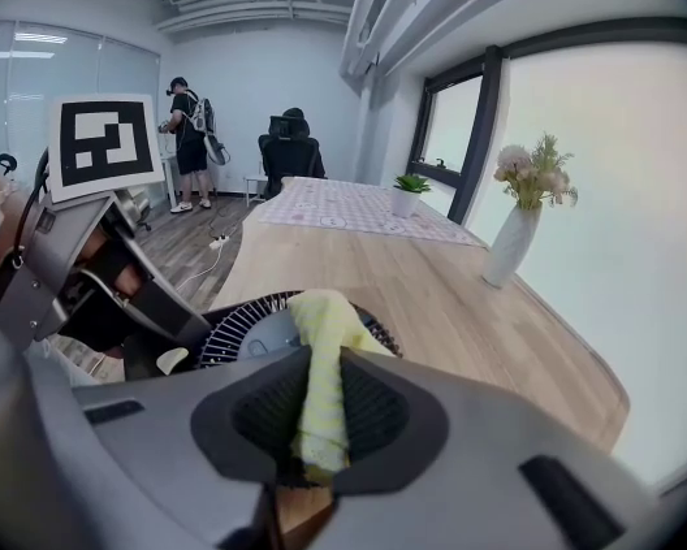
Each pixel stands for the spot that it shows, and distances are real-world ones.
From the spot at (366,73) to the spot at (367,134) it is 0.8m.
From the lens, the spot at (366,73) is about 1.8m away.
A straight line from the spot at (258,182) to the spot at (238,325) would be 3.4m long.
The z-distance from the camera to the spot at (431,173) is 1.6m.
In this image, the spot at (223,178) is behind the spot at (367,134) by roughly 0.4m.
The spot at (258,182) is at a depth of 2.8m.
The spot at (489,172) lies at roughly 1.0m from the camera.
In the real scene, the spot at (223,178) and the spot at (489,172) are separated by 3.5m, point to point.
